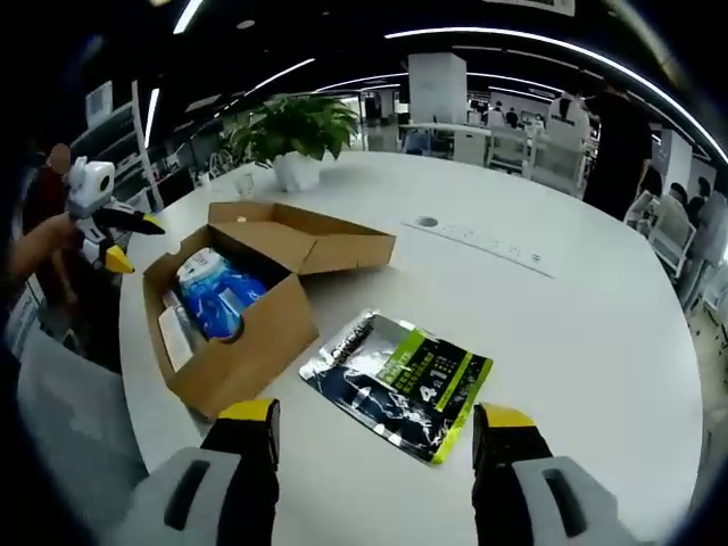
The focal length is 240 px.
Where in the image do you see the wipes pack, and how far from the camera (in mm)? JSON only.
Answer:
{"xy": [222, 291], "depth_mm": 243}

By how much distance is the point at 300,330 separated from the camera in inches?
9.27

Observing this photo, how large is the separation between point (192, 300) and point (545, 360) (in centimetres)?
44.0

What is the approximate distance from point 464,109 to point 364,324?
18.650 feet

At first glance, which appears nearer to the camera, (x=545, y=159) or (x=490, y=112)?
(x=545, y=159)

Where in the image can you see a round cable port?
(428, 222)

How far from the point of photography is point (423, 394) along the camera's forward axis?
203 mm

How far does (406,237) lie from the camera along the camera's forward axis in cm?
40.4

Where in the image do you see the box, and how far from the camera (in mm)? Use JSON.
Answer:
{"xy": [245, 348], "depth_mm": 181}

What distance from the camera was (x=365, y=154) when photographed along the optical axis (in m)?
1.03

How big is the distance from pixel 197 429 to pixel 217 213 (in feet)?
1.18

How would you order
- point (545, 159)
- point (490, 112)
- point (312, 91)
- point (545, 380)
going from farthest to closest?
point (312, 91), point (490, 112), point (545, 159), point (545, 380)

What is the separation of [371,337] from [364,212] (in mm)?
325

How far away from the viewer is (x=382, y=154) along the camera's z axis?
100.2cm

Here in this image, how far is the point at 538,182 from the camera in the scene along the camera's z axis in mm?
1574

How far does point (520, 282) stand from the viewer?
0.30m

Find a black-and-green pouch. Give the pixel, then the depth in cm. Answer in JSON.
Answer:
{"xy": [398, 382], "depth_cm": 21.4}

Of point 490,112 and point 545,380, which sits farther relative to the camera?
point 490,112

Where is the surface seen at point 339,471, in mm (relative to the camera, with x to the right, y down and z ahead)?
(-30, 147, 157)

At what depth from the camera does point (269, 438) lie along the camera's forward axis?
0.07m

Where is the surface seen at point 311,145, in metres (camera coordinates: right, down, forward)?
(-0.173, -0.397, 0.540)
